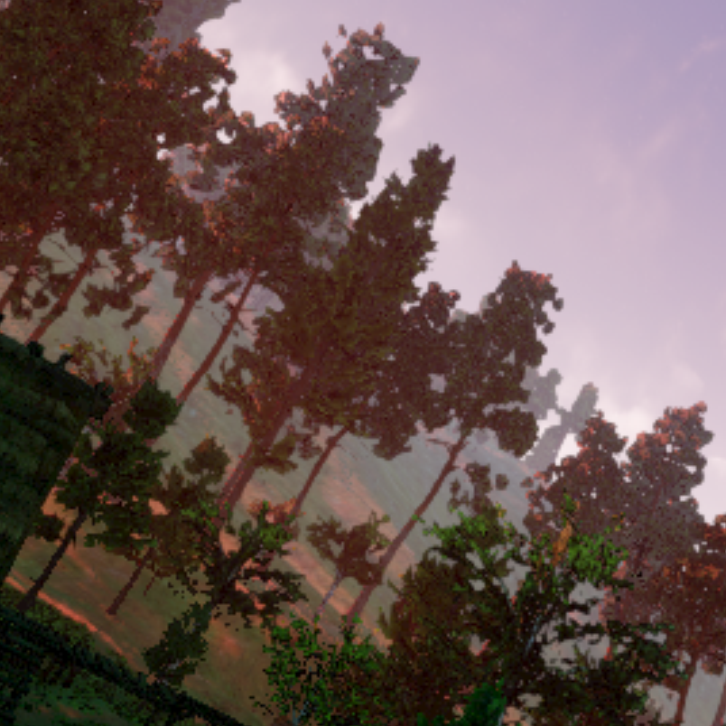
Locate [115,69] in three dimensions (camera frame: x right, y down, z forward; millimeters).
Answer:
(-13671, -16850, 49503)

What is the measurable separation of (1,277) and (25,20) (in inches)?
1688

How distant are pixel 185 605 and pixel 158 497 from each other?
8205 mm

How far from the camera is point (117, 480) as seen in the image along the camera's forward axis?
3573cm

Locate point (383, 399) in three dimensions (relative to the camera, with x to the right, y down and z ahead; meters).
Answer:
(1.84, 2.20, 63.87)

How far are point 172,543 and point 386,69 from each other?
4663 centimetres

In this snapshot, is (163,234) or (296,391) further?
(296,391)

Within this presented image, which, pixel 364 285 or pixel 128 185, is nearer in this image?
pixel 128 185

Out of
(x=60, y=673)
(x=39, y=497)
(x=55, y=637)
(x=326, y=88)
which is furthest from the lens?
(x=326, y=88)

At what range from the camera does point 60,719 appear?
1030 inches

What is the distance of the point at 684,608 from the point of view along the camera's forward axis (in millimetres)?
57847

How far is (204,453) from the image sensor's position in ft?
151

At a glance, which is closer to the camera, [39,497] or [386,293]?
[39,497]

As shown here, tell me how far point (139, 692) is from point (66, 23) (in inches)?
1415

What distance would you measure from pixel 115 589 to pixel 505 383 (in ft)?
99.2

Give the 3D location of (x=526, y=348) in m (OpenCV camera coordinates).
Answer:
(13.03, -1.48, 66.94)

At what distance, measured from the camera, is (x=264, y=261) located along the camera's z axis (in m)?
58.0

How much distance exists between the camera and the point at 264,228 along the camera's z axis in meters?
60.0

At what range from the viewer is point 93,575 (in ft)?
158

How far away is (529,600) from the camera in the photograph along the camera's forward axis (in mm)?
36678

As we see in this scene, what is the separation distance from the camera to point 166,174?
5827cm

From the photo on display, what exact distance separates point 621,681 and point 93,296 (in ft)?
123

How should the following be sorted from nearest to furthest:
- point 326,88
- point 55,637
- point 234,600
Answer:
point 55,637
point 234,600
point 326,88
